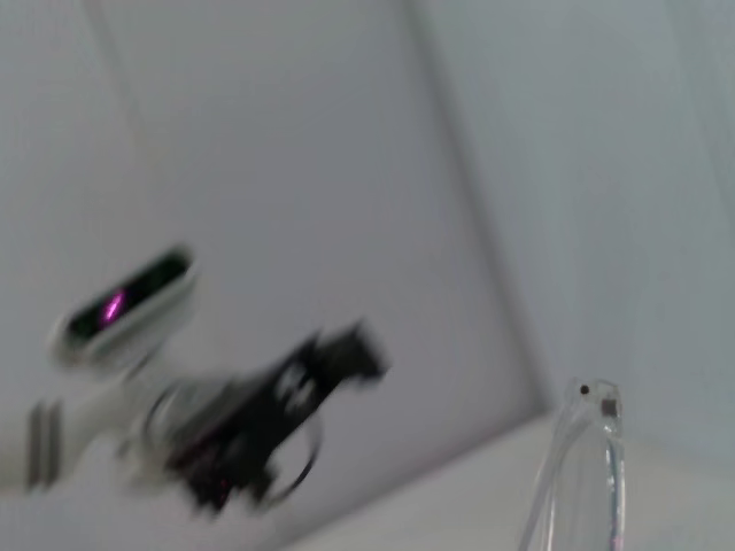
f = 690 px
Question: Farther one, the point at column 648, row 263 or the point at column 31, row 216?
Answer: The point at column 31, row 216 is more distant.

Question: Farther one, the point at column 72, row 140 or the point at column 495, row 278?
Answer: The point at column 495, row 278 is more distant.

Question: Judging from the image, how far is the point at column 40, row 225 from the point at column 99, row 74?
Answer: Close to 176 mm.

